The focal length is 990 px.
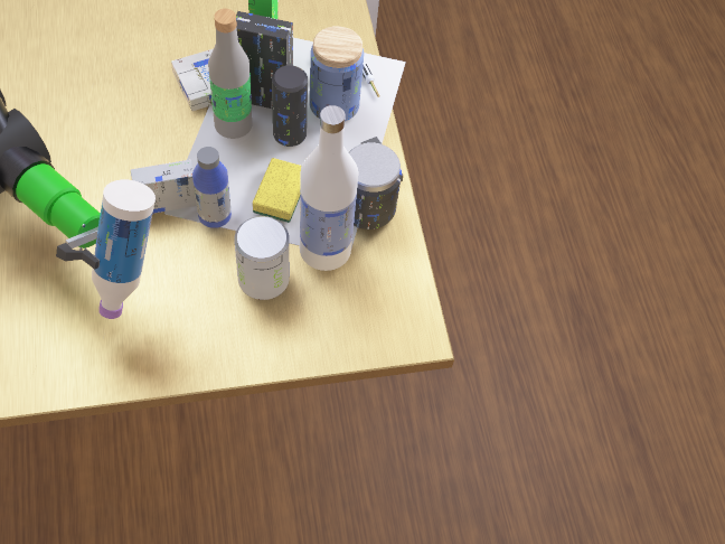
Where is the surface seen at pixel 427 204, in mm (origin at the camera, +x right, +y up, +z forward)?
(170, 176, 2561)

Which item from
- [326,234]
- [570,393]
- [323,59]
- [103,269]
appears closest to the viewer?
[103,269]

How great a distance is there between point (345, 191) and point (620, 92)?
5.754 ft

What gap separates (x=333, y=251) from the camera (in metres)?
1.390

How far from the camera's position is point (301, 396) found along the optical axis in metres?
2.259

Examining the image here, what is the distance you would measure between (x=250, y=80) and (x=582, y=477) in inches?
48.46

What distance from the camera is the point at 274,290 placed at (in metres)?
1.383

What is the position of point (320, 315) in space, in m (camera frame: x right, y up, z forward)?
(-0.059, -0.061, 1.395)

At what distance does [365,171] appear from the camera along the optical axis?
1.393 metres

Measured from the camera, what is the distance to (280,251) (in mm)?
1316

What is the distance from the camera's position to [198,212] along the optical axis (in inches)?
56.81

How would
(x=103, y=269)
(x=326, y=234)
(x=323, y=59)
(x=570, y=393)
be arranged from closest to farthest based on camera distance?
1. (x=103, y=269)
2. (x=326, y=234)
3. (x=323, y=59)
4. (x=570, y=393)

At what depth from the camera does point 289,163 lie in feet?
4.907

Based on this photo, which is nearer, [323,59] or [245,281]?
[245,281]

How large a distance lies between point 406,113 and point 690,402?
3.490 feet

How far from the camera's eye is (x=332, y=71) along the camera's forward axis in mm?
1469

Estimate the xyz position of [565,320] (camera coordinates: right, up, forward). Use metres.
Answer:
(0.495, -0.119, 2.406)

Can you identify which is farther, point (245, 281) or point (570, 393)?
point (570, 393)

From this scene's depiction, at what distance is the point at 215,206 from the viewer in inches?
55.58

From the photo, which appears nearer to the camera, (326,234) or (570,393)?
(326,234)

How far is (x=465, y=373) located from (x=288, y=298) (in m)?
0.995

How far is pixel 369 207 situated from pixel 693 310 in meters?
1.319

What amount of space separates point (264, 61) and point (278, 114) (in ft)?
0.280
